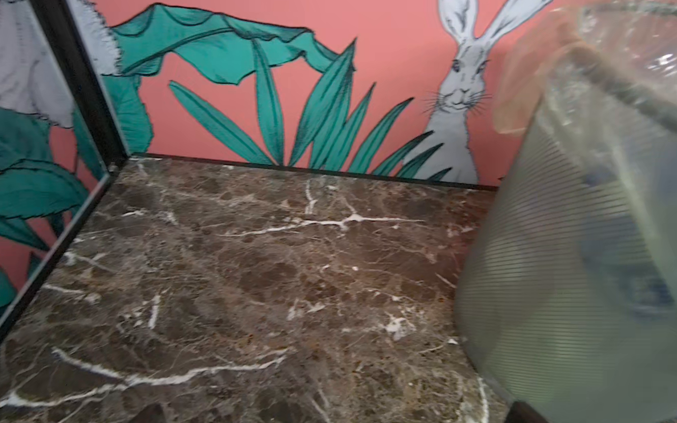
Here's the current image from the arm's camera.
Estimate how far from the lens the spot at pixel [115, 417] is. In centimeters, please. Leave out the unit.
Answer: 29.6
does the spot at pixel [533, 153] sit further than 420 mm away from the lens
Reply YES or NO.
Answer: NO
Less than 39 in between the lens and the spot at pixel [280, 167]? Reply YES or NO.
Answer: YES
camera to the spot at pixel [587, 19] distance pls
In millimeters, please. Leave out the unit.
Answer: 267
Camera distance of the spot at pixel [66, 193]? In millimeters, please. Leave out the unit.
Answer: 487
